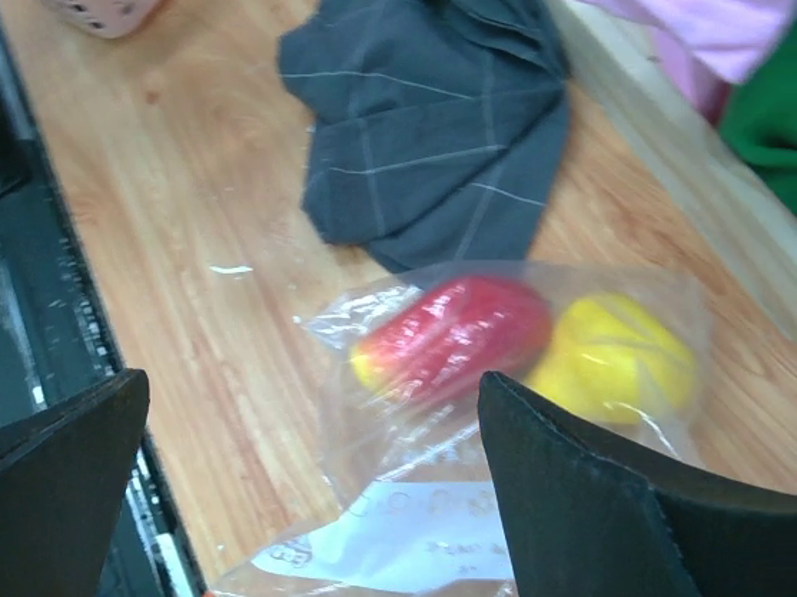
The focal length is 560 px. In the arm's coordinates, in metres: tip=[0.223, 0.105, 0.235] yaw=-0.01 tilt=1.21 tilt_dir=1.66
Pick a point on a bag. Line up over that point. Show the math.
Bag: pixel (401, 573)
Where the gripper would land: (409, 456)
Gap right in the picture ≈ 0.008 m
Gap up in the picture ≈ -0.057 m
Picture right, in the arm's axes = (cos(yaw), sin(yaw)) = (cos(-0.01), sin(-0.01)) = (1.000, -0.010)
Picture up, in the arm's axes = (-sin(yaw), cos(yaw)) = (0.010, 1.000)
Move = gap right × picture right + gap up × picture up = 0.008 × (1.000, -0.010) + (-0.057) × (0.010, 1.000) = (0.007, -0.057) m
New position = tip + move = (0.223, 0.105) + (0.007, -0.057) = (0.230, 0.048) m
Length of the move = √(0.007² + (-0.057)²) = 0.057 m
Lined up already (within 0.02 m)? 0.057 ≥ 0.02, so no
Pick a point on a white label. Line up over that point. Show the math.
White label: pixel (411, 537)
Where the gripper would land: (409, 456)
Gap right in the picture ≈ 0.012 m
Gap up in the picture ≈ -0.043 m
Picture right, in the arm's axes = (cos(yaw), sin(yaw)) = (cos(-0.01), sin(-0.01)) = (1.000, -0.010)
Picture up, in the arm's axes = (-sin(yaw), cos(yaw)) = (0.010, 1.000)
Move = gap right × picture right + gap up × picture up = 0.012 × (1.000, -0.010) + (-0.043) × (0.010, 1.000) = (0.012, -0.043) m
New position = tip + move = (0.223, 0.105) + (0.012, -0.043) = (0.235, 0.062) m
Length of the move = √(0.012² + (-0.043)²) = 0.045 m
Lined up already (within 0.02 m)? 0.045 ≥ 0.02, so no
